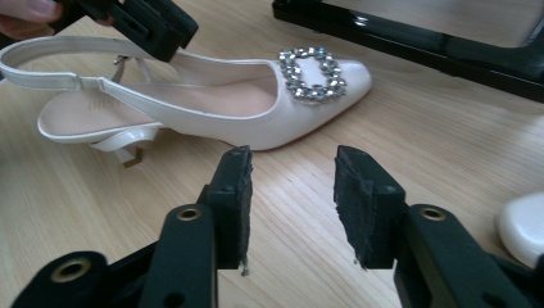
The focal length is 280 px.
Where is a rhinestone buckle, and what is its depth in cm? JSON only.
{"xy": [316, 93], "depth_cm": 18.9}
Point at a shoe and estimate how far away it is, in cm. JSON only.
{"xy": [243, 102], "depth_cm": 23.0}
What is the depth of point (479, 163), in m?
0.177
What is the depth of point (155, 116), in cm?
18.6
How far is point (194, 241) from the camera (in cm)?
6.1
